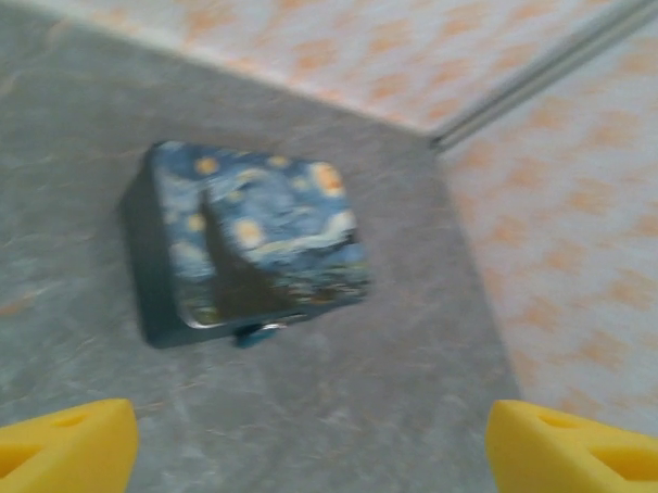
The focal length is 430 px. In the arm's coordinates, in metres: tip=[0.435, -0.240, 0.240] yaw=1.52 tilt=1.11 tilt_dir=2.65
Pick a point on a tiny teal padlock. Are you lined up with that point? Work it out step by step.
Tiny teal padlock: pixel (254, 336)
Spot straight below the gripper: (63, 463)
Gap right in the image ≈ 0.109 m
Gap up in the image ≈ 0.094 m
Image right, in the arm's axes = (cos(yaw), sin(yaw)) = (cos(1.52), sin(1.52)) = (0.051, 0.999)
Image up, in the arm's axes = (-sin(yaw), cos(yaw)) = (-0.999, 0.051)
Move = gap right × image right + gap up × image up = 0.109 × (0.051, 0.999) + 0.094 × (-0.999, 0.051) = (-0.088, 0.114) m
New position = tip + move = (0.435, -0.240) + (-0.088, 0.114) = (0.347, -0.126) m
Length of the move = √((-0.088)² + 0.114²) = 0.144 m
Lined up (within 0.02 m)? 0.144 ≥ 0.02, so no
